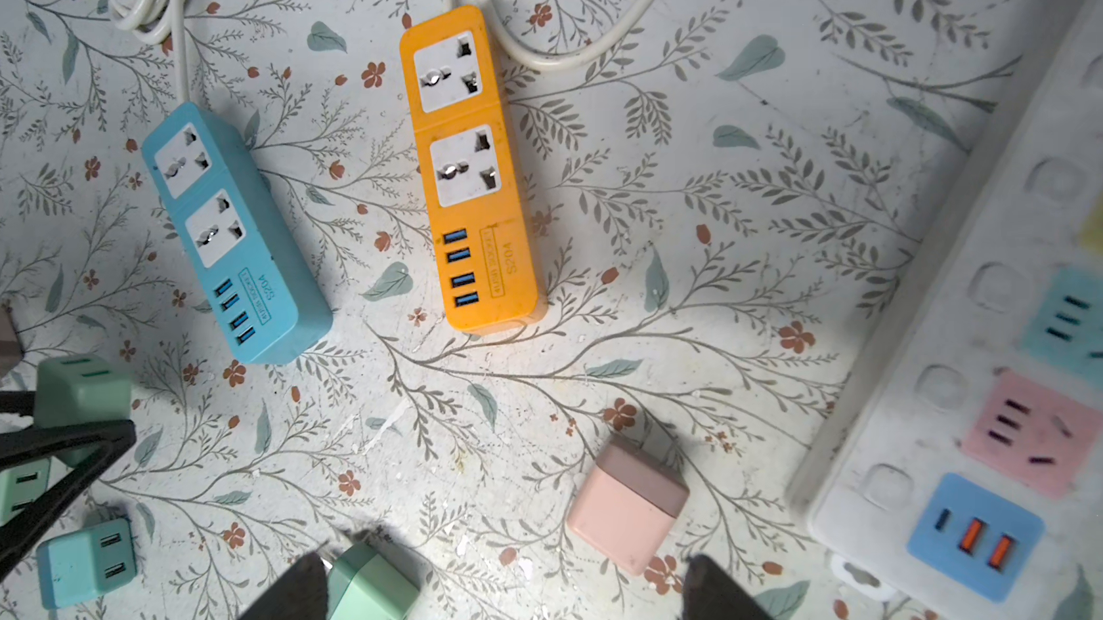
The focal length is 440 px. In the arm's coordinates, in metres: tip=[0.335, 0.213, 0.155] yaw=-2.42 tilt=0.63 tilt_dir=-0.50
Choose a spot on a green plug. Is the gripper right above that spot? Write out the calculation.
Green plug: pixel (373, 594)
Going straight down, the gripper lands at: (567, 460)
Gap right in the picture ≈ -0.098 m
Gap up in the picture ≈ -0.063 m
Picture right, in the arm's axes = (cos(yaw), sin(yaw)) = (cos(-2.42), sin(-2.42)) = (-0.751, -0.661)
Picture up, in the arm's axes = (-sin(yaw), cos(yaw)) = (0.661, -0.751)
Move = gap right · picture right + gap up · picture up = -0.098 · (-0.751, -0.661) + (-0.063) · (0.661, -0.751) = (0.032, 0.112) m
Goal = tip + move = (0.335, 0.213) + (0.032, 0.112) = (0.367, 0.325) m
Length of the move = √(0.032² + 0.112²) = 0.116 m
Lined up (within 0.02 m)? 0.116 ≥ 0.02, so no
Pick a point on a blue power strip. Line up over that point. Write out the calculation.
Blue power strip: pixel (268, 302)
Going straight down, the gripper lands at: (567, 460)
Gap right in the picture ≈ -0.165 m
Gap up in the picture ≈ 0.081 m
Picture right, in the arm's axes = (cos(yaw), sin(yaw)) = (cos(-2.42), sin(-2.42)) = (-0.751, -0.661)
Picture up, in the arm's axes = (-sin(yaw), cos(yaw)) = (0.661, -0.751)
Move = gap right · picture right + gap up · picture up = -0.165 · (-0.751, -0.661) + 0.081 · (0.661, -0.751) = (0.177, 0.048) m
Goal = tip + move = (0.335, 0.213) + (0.177, 0.048) = (0.512, 0.261) m
Length of the move = √(0.177² + 0.048²) = 0.183 m
Already lined up (within 0.02 m)? 0.183 ≥ 0.02, so no
